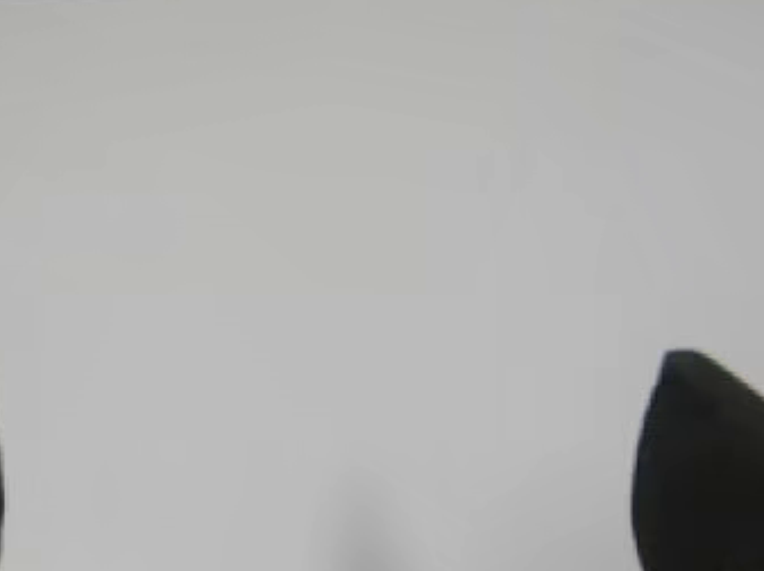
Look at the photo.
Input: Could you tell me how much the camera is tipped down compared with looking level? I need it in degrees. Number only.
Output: 66
